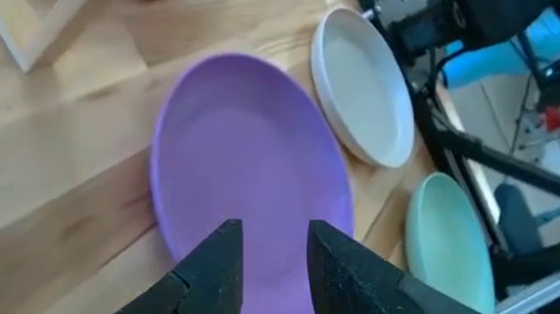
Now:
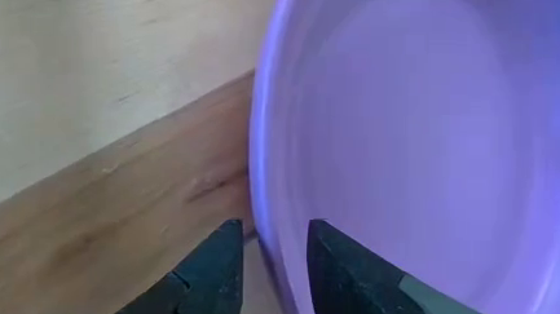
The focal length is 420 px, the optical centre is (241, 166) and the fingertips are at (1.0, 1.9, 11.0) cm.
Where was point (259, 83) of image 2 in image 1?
[149, 151]
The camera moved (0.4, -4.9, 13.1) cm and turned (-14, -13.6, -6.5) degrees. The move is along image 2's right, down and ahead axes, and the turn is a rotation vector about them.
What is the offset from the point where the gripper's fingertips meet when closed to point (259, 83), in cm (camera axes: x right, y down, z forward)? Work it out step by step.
Same point in image 1: (149, 151)
Lens distortion: small
Corrected for the turn = (149, 151) rotated by (14, 13.6, 6.5) degrees = (257, 42)
Parallax in y = 42 - 83 = -41 px
Pixels from centre = 42 - 166 = -124 px
Depth = (focal length * move down - pixels from centre * move ahead) / parallax = (420 * (-4.9) - (-124) * 13.1) / (-41) = (-2058 - (-1624.4)) / (-41) = -433.6 / (-41) = 10.6 cm
Right of the camera = (x - centre x) * depth / focal length = (259 - 241) * 10.6 / 420 = 0.5 cm
Down from the camera = (y - centre y) * depth / focal length = (83 - 166) * 10.6 / 420 = -2.1 cm
From the fingertips = (right, down, depth) - fingertips = (0.5, -2.1, 10.6) - (1.0, 1.9, 11.0) = (-0.5, -4.0, -0.4) cm
Is that point where the fingertips would close? no
